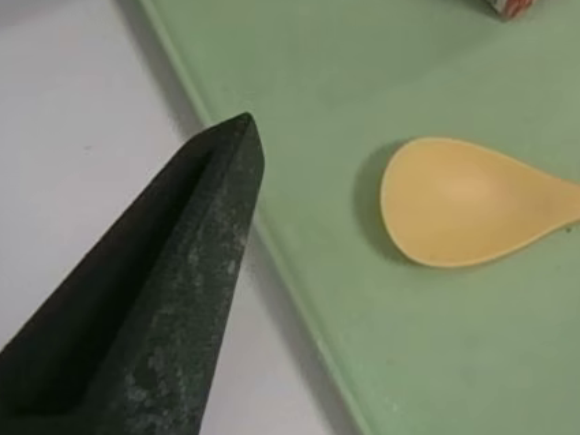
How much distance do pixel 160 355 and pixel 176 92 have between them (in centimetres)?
20.8

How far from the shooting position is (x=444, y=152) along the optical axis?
0.905ft

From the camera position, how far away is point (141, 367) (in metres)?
0.09

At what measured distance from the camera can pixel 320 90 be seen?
28.8cm

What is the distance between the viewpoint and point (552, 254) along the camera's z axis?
27.5 centimetres

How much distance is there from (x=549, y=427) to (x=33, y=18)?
20.4 centimetres

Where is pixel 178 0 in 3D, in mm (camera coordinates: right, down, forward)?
(-34, -69, 295)

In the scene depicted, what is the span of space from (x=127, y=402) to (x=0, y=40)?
0.767ft

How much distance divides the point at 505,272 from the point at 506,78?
66 millimetres

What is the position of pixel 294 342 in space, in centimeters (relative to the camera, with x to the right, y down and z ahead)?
(0.3, 3.8, 27.7)

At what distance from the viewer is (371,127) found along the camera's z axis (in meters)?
0.28

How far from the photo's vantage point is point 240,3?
0.966ft

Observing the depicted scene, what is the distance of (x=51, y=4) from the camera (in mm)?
299

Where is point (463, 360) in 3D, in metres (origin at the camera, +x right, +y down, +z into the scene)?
(0.054, 0.045, 0.271)

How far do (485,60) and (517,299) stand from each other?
8.1cm

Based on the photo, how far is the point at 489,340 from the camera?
27.1cm

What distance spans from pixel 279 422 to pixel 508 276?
8.2cm

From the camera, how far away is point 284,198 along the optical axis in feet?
0.93
